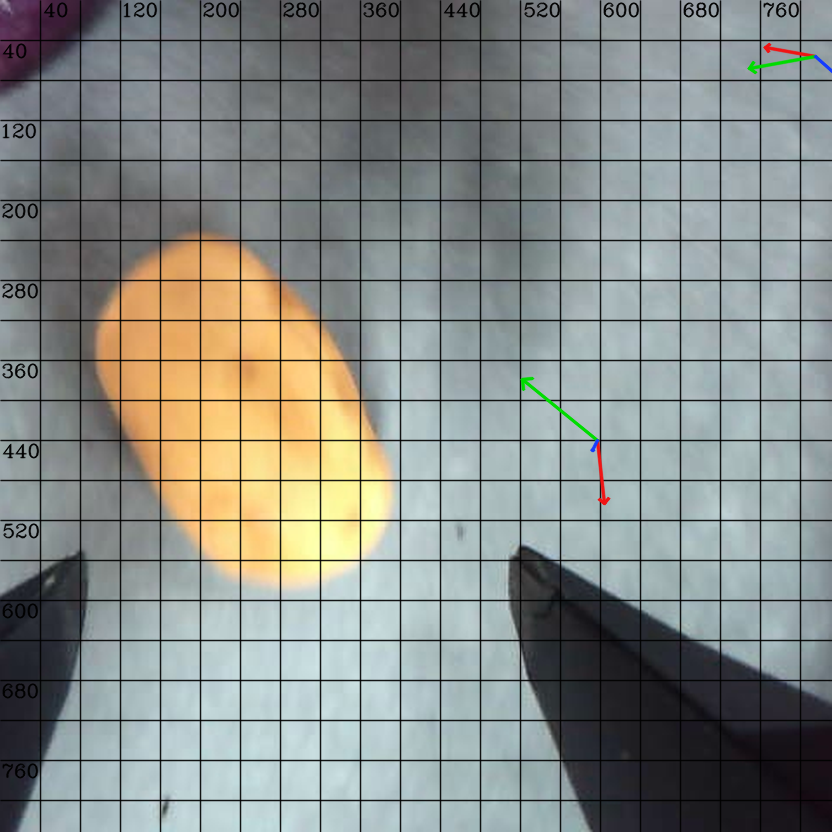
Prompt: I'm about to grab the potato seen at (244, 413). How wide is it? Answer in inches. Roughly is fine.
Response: In reality, the potato seen at (244, 413) is 2 in wide.

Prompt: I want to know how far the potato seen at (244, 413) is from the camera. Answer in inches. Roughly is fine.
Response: The camera sees the potato seen at (244, 413) at a depth of 7 in.

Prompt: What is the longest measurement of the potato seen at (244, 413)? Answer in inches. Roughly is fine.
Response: The maximum extent of the potato seen at (244, 413) is roughly 4 in.

